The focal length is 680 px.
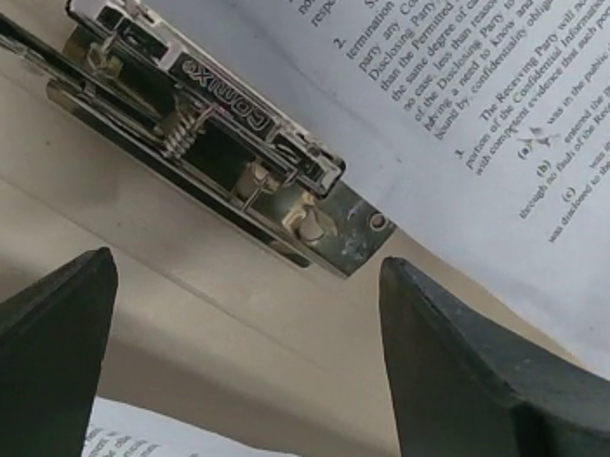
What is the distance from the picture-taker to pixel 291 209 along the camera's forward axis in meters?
0.179

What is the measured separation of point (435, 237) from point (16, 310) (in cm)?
12.4

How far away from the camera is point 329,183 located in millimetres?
165

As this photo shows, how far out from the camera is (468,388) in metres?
0.087

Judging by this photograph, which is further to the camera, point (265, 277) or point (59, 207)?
point (265, 277)

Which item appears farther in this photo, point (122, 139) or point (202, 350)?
point (202, 350)

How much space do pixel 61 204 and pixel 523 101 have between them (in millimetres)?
126

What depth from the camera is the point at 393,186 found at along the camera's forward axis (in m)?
0.187

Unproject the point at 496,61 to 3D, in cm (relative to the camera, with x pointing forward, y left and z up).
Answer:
(18.3, -5.1, 4.5)

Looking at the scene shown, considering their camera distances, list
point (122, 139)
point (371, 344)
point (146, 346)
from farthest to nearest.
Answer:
point (371, 344) → point (146, 346) → point (122, 139)

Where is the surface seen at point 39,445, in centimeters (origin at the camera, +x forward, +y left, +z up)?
(10.5, 4.2, -3.4)

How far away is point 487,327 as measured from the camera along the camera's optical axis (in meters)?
0.104

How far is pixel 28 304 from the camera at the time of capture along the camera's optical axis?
0.357 feet

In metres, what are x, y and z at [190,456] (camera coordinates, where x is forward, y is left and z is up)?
(0.202, 0.034, -0.067)

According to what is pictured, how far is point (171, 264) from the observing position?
17.6cm

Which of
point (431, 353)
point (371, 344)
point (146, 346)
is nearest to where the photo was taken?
point (431, 353)

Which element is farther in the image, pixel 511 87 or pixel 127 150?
pixel 511 87

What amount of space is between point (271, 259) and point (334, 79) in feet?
0.167

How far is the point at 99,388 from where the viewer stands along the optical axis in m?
0.184

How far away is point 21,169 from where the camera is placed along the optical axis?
6.12 inches

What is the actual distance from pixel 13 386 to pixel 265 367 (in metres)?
0.110

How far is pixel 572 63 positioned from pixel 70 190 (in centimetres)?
13.9

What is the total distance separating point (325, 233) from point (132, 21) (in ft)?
0.251
